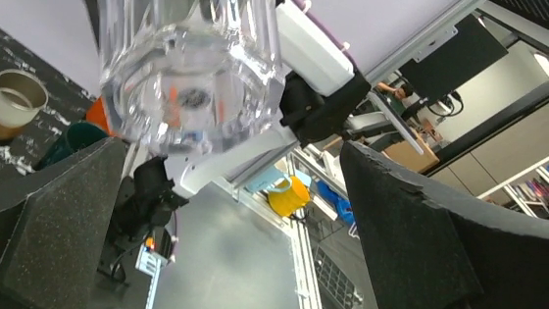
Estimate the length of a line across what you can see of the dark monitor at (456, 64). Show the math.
Physical size ≈ 10.4 cm
Opposite edges: (441, 45), (468, 79)
Size in the image = √((468 − 441)² + (79 − 45)²) = 43 px
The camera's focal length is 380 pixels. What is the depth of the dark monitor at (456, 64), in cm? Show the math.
Depth = focal length × physical size ÷ size in the image = 380 × 10.4 ÷ 43 = 91.9 cm
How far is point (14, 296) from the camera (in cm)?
7.8
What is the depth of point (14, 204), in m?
0.081
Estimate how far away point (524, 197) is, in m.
3.963
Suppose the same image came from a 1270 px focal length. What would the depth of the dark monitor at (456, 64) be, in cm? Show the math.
Depth = focal length × physical size ÷ size in the image = 1270 × 10.4 ÷ 43 = 307.2 cm
